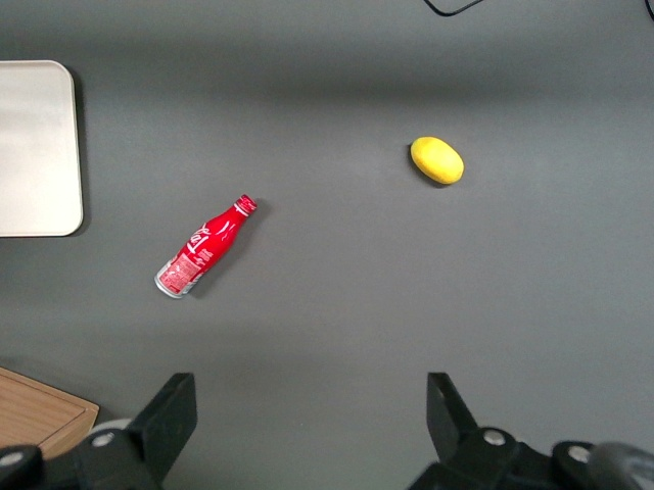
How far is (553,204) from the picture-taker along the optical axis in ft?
1.925

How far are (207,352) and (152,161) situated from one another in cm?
29.2

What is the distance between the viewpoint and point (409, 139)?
578 millimetres

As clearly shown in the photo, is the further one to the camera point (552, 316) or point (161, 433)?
point (552, 316)

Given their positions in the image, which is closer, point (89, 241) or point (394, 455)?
point (89, 241)

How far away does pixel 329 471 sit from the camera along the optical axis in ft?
2.097

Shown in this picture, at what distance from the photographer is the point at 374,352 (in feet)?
2.016

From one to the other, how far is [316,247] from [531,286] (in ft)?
1.062

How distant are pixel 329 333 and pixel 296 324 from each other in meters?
0.051

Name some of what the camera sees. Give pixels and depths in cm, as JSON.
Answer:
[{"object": "bottle", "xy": [204, 248], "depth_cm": 54.8}, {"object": "lemon", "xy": [436, 160], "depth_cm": 53.8}]

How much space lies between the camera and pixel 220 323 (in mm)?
606

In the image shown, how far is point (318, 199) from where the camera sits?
58.6 cm

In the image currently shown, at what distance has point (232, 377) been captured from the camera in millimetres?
619

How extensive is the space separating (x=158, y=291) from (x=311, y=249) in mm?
233

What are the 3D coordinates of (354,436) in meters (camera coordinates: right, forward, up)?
(0.032, 0.632, -0.302)

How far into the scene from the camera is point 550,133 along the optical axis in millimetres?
577

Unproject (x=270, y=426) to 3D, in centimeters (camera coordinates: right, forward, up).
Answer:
(-9.8, 63.0, -28.6)

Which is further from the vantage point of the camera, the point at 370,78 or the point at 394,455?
the point at 394,455
